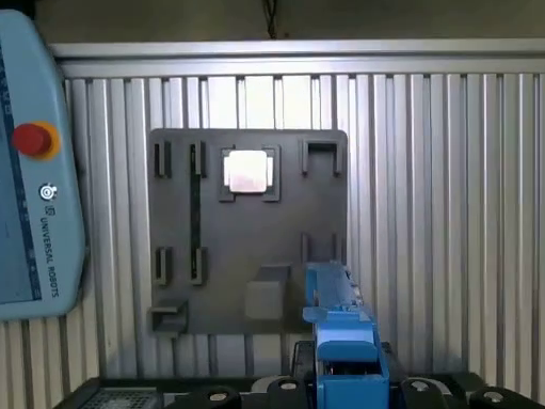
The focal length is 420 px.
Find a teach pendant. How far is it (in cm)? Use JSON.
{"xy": [15, 168], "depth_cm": 40.1}
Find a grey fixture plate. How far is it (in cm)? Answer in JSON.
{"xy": [249, 232], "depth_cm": 44.0}
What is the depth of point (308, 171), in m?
0.44
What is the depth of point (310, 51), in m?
0.44
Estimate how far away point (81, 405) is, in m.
0.39
